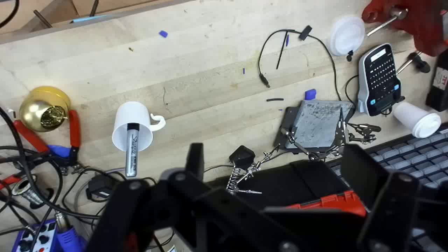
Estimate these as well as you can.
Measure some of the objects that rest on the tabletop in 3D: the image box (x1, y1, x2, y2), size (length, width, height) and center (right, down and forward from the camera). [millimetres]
1. white cup: [112, 102, 166, 151], [93, 74, 83], [-173, -5, 521] mm

